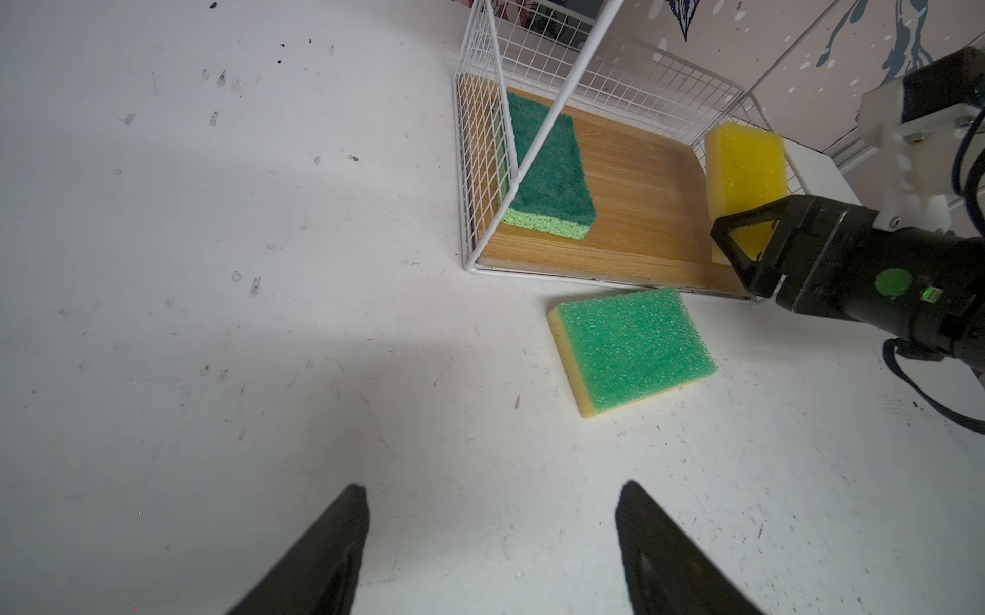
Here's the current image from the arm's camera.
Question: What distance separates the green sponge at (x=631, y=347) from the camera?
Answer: Its depth is about 9.3 inches.

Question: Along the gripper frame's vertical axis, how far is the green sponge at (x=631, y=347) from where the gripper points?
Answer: In gripper coordinates, the vertical correction needed to align with the green sponge at (x=631, y=347) is 1.8 inches down.

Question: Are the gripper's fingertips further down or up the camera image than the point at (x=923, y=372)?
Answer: The gripper's fingertips are further down in the camera image.

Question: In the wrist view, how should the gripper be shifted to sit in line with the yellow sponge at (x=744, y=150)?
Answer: Needs 8.8 inches right and 2.4 inches up to point at the yellow sponge at (x=744, y=150).

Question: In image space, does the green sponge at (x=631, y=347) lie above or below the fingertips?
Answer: In the photo, the green sponge at (x=631, y=347) is above the fingertips.

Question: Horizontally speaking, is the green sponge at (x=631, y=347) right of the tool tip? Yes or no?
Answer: yes

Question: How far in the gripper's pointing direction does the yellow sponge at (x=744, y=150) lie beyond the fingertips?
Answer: 10.2 inches in the pointing direction.

